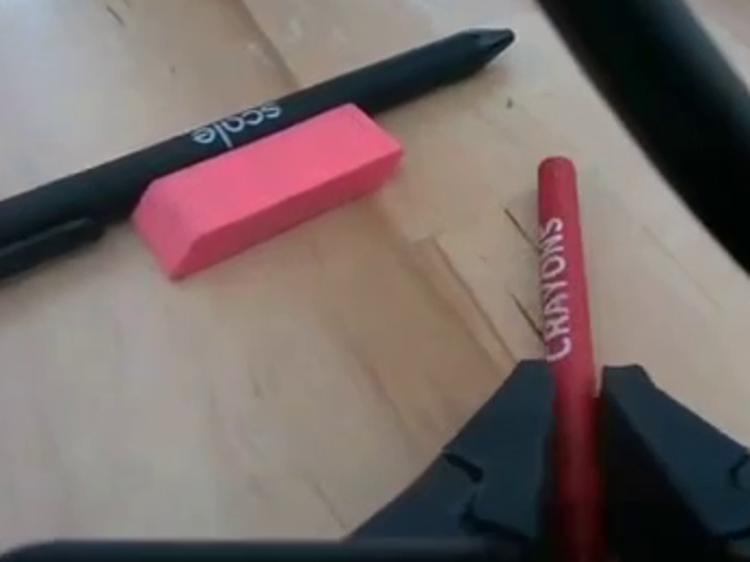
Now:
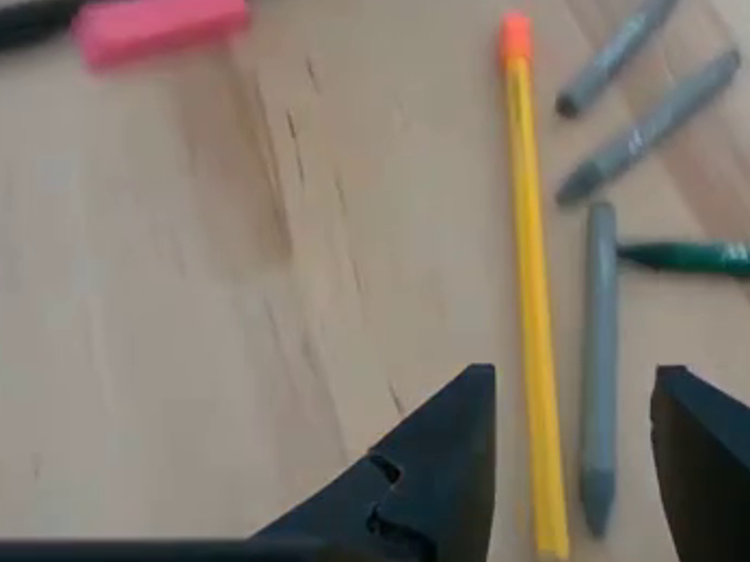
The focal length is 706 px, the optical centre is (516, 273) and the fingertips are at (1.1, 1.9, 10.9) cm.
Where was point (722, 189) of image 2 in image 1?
out of view
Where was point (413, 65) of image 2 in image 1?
[655, 189]
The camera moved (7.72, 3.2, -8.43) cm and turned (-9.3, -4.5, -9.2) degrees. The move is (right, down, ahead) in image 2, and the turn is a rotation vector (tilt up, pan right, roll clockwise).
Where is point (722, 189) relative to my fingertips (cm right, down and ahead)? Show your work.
Same point in image 1: out of view, so can't triangulate
Depth by eye ≈ 21.0 cm
Right of the camera = (x - centre x) · depth / focal length = (722 - 516) · 21.0 / 706 = 6.1 cm
Down from the camera = (y - centre y) · depth / focal length = (189 - 273) · 21.0 / 706 = -2.5 cm
Offset = (right, down, depth) - fingertips = (6.1, -2.5, 21.0) - (1.1, 1.9, 10.9) = (5.0, -4.4, 10.1) cm
Would the fingertips close on that exact spot? no
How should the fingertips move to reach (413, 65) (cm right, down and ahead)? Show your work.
Same point in image 1: (655, 189)
Lens distortion: small
Without the rotation = (655, 189) rotated by (9.3, 4.5, 9.2) degrees = (741, 96)
Shift in x = 741 - 413 = 328 px
Pixels from centre = 741 - 516 = 225 px
Depth = (focal length · move right - pixels from centre · move ahead) / shift = (706 · 7.72 - 225 · (-8.43)) / 328 = (5450.32 - (-1896.75)) / 328 = 7347.07 / 328 = 22.4 cm
Right of the camera = (x - centre x) · depth / focal length = (413 - 516) · 22.4 / 706 = -3.3 cm
Down from the camera = (y - centre y) · depth / focal length = (65 - 273) · 22.4 / 706 = -6.6 cm
Offset = (right, down, depth) - fingertips = (-3.3, -6.6, 22.4) - (1.1, 1.9, 10.9) = (-4.4, -8.5, 11.5) cm
Would the fingertips close on that exact spot? no
